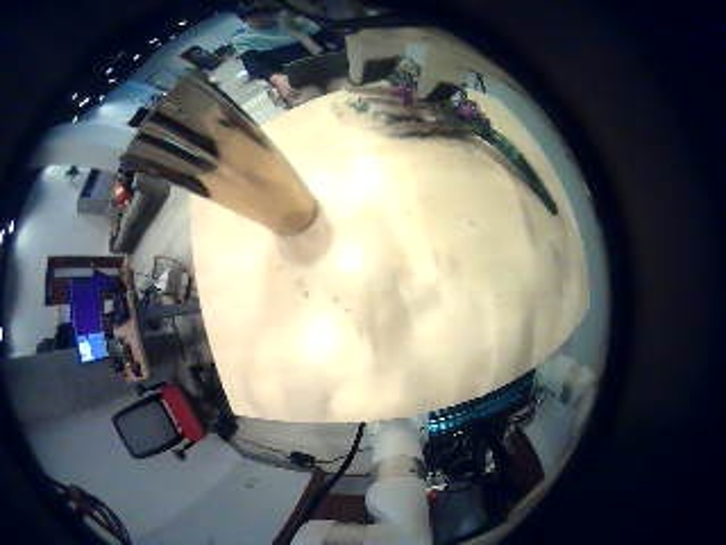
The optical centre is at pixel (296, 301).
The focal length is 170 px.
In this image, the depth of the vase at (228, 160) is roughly 4 in.
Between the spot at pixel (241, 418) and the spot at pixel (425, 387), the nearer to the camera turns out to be the spot at pixel (425, 387).
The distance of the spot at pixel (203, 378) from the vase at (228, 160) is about 73 in.
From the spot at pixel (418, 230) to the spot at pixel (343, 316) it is 8 in.
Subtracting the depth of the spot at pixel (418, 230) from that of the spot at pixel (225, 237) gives 6 in.
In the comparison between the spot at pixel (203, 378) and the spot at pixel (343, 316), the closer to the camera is the spot at pixel (343, 316).
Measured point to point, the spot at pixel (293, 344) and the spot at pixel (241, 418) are 63 in apart.
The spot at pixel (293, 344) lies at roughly 13 in from the camera.
